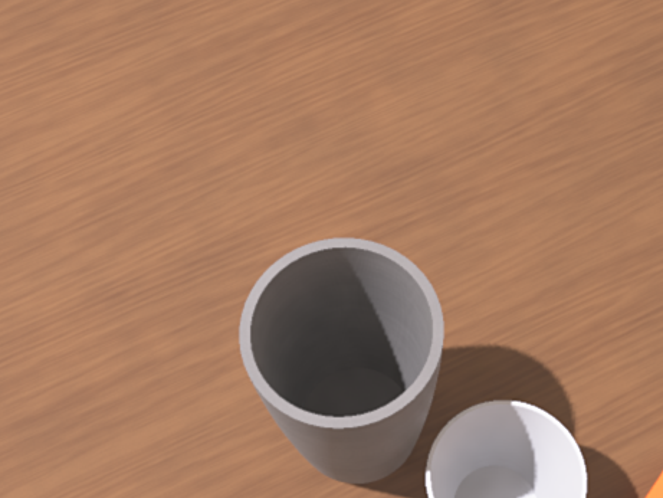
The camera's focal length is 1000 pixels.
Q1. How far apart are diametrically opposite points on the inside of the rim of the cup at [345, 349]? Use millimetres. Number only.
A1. 68

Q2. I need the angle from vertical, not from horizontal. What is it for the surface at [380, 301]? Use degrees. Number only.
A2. 3

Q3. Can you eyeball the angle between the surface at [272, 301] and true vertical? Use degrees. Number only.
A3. 1

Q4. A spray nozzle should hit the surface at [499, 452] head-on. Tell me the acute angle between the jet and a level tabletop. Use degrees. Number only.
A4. 12

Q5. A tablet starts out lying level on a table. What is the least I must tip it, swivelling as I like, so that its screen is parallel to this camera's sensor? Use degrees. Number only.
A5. 27

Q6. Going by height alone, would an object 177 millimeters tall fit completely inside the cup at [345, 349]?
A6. No.

